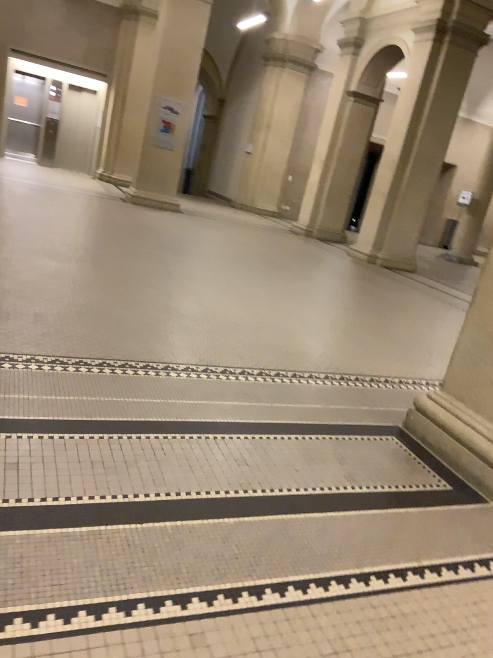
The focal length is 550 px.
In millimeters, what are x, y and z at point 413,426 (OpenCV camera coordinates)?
(935, 584, 3049)

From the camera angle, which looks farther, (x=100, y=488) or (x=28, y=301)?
(x=28, y=301)

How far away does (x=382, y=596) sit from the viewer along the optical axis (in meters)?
1.79

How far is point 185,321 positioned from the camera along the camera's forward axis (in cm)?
415

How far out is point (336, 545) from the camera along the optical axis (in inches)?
78.2

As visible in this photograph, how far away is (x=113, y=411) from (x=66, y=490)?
0.67 m

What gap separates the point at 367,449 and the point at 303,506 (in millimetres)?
745

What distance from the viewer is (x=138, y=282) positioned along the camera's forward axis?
4.85 meters

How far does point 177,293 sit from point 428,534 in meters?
3.16

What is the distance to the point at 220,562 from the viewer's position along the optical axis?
1.76m

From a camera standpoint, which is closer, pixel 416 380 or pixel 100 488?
pixel 100 488

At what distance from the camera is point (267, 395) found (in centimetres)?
318

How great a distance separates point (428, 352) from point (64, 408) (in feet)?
11.1

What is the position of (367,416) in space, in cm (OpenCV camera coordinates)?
(72, 56, 323)

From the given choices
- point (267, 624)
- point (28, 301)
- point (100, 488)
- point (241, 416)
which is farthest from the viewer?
point (28, 301)

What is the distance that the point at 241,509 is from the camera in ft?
6.78

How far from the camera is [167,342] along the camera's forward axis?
12.0 feet

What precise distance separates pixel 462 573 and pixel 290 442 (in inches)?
38.4

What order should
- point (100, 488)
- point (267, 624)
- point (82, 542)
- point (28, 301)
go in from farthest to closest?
point (28, 301) → point (100, 488) → point (82, 542) → point (267, 624)

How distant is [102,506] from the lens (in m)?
1.88

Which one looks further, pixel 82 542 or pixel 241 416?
pixel 241 416

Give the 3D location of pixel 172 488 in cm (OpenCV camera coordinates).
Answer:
(-28, 63, 209)

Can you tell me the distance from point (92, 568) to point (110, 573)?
56 mm
